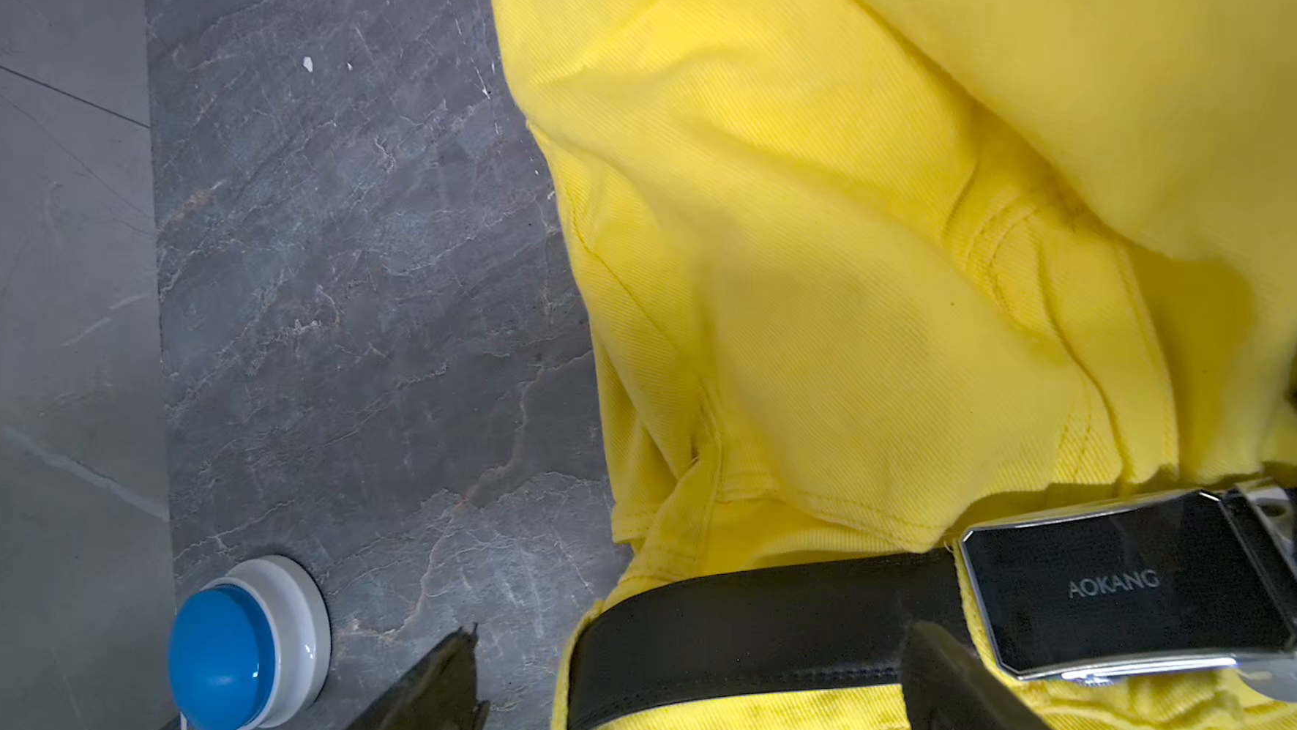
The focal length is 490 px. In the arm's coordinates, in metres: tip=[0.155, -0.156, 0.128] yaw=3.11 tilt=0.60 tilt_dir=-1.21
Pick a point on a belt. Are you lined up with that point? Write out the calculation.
Belt: at (1246, 576)
Where the gripper would land, going straight down: (737, 582)
Gap right in the picture ≈ 0.135 m
Gap up in the picture ≈ 0.005 m
Picture right, in the arm's axes = (cos(yaw), sin(yaw)) = (cos(3.11), sin(3.11)) = (-1.000, 0.032)
Picture up, in the arm's axes = (-sin(yaw), cos(yaw)) = (-0.032, -1.000)
Move = gap right × picture right + gap up × picture up = 0.135 × (-1.000, 0.032) + 0.005 × (-0.032, -1.000) = (-0.135, -0.001) m
Goal = tip + move = (0.155, -0.156) + (-0.135, -0.001) = (0.020, -0.157) m
Distance to move = √((-0.135)² + (-0.001)²) = 0.135 m
Lined up (within 0.02 m)? 0.135 ≥ 0.02, so no
